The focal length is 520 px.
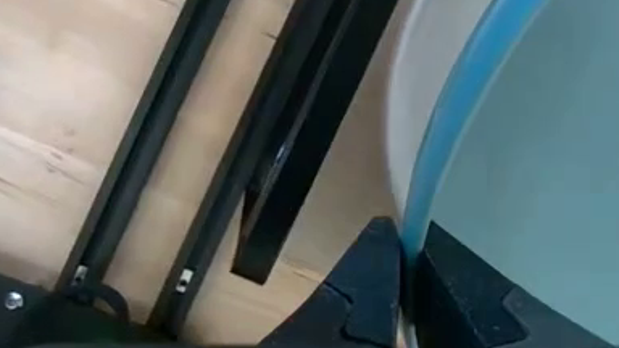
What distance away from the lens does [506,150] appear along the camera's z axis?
0.108 metres

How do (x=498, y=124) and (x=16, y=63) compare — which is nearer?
(x=498, y=124)

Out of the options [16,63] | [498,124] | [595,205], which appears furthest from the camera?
[16,63]

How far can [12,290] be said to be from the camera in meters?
0.309

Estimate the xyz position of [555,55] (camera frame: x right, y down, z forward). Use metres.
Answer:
(0.049, -0.024, 0.099)

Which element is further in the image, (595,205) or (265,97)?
(265,97)

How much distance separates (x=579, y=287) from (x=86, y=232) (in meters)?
0.274

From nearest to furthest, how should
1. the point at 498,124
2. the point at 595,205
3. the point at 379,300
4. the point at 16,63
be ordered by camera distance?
the point at 379,300
the point at 498,124
the point at 595,205
the point at 16,63

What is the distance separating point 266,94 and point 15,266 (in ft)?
0.592

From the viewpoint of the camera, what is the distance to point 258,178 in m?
0.327

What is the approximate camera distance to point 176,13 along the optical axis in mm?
319

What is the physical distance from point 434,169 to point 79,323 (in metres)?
0.286

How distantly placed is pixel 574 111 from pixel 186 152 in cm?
25.8

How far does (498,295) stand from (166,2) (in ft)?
0.972

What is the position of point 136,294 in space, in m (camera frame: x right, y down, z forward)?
(-0.105, 0.073, 0.335)

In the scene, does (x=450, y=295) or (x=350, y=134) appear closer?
(x=450, y=295)

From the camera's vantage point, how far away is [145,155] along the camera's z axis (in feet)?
1.059

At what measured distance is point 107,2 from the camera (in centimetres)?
31.5

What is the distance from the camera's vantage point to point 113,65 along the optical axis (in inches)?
12.58

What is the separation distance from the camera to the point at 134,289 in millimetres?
334

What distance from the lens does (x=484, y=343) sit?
60mm

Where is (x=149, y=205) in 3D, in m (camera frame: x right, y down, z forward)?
(-0.097, 0.019, 0.331)

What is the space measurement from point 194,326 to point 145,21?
7.52 inches
